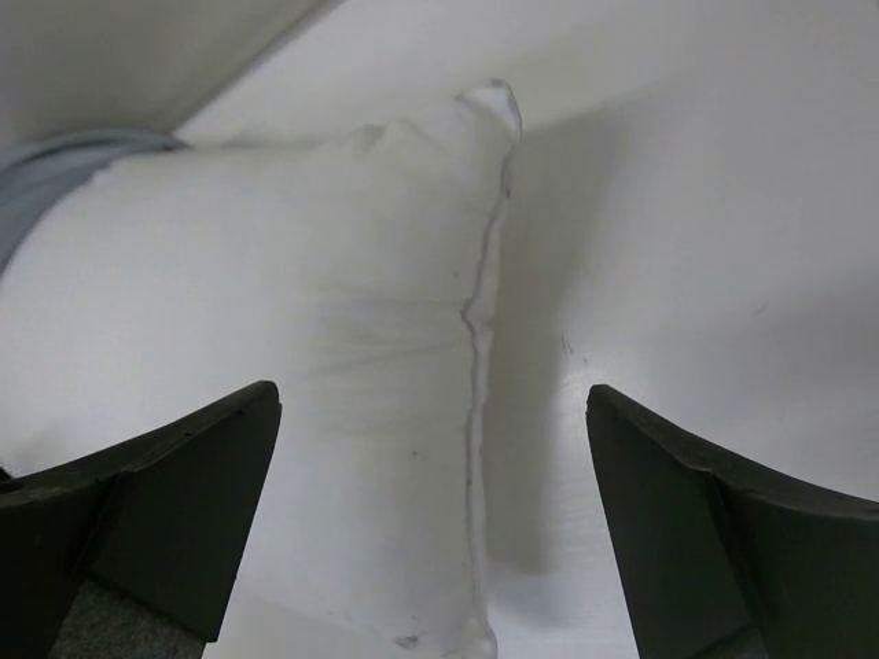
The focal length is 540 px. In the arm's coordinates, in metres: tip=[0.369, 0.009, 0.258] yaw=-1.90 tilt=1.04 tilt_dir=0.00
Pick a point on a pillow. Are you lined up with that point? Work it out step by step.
Pillow: pixel (302, 316)
Going straight down, the gripper lands at: (620, 382)
Gap right in the picture ≈ -0.122 m
Gap up in the picture ≈ 0.035 m
Picture right, in the arm's axes = (cos(yaw), sin(yaw)) = (cos(-1.90), sin(-1.90)) = (-0.323, -0.946)
Picture up, in the arm's axes = (-sin(yaw), cos(yaw)) = (0.946, -0.323)
Move = gap right × picture right + gap up × picture up = -0.122 × (-0.323, -0.946) + 0.035 × (0.946, -0.323) = (0.073, 0.104) m
Goal = tip + move = (0.369, 0.009) + (0.073, 0.104) = (0.442, 0.113) m
Distance to move = √(0.073² + 0.104²) = 0.127 m
Lined up (within 0.02 m)? 0.127 ≥ 0.02, so no
